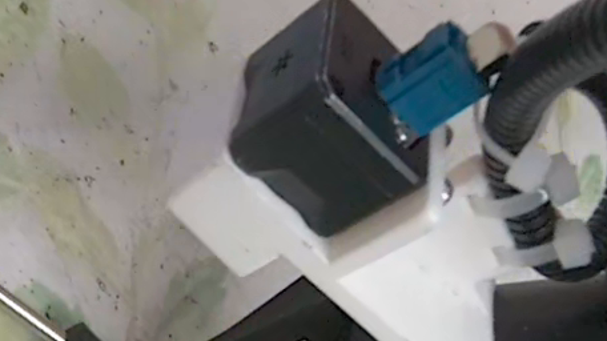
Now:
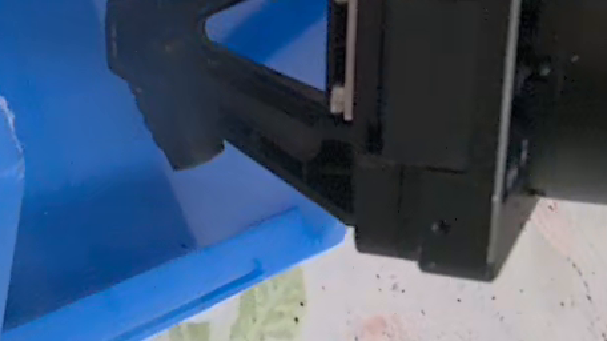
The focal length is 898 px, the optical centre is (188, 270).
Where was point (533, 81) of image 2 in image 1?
moved
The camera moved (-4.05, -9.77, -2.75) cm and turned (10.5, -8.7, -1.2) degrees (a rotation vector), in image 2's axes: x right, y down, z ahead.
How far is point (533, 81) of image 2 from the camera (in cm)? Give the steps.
Match in image 1: it moved, so can't triangulate
Depth by eye ≈ 16.3 cm
